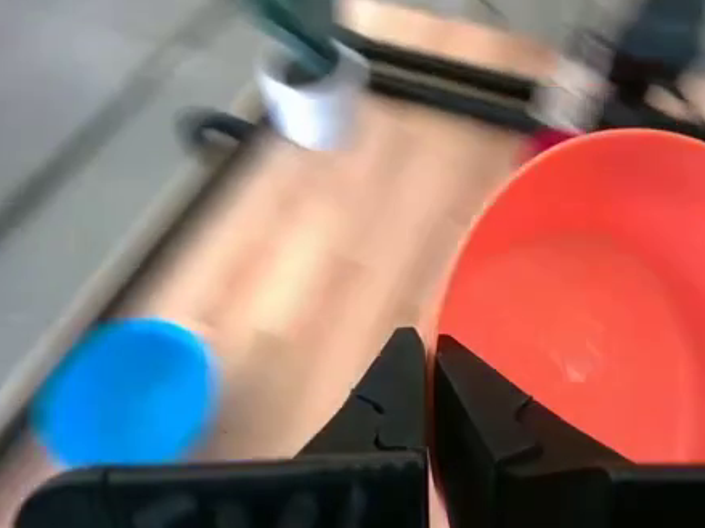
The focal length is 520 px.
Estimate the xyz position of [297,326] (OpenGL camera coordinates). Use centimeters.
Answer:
(-4.7, -5.5, -45.7)

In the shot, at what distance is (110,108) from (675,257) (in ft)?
6.815

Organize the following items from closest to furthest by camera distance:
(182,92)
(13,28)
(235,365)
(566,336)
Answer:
1. (566,336)
2. (235,365)
3. (182,92)
4. (13,28)

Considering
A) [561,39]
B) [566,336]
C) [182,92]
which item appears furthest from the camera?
[182,92]

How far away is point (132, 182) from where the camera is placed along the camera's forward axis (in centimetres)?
169.6

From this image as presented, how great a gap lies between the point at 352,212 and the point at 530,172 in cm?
40.4

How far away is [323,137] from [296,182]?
0.059 metres

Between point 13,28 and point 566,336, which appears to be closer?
point 566,336

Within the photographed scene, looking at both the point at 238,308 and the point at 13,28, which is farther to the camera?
the point at 13,28

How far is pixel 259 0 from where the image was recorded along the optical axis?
1.499 feet

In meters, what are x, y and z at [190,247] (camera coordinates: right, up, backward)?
(-0.154, 0.015, -0.508)

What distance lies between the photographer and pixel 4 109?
1920 mm

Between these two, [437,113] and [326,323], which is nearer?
[326,323]

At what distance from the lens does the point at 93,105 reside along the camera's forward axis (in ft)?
6.288

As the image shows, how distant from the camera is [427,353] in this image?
0.095 metres

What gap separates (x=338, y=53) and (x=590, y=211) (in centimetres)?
44.2

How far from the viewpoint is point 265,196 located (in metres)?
0.538

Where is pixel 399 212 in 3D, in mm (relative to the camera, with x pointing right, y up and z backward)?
(47, 51, -520)

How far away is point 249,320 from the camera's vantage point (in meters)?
0.462

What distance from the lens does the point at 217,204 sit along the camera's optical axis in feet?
1.757

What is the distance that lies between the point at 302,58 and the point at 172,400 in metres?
0.331

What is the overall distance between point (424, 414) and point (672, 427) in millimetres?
114

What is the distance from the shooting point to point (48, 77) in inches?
79.13
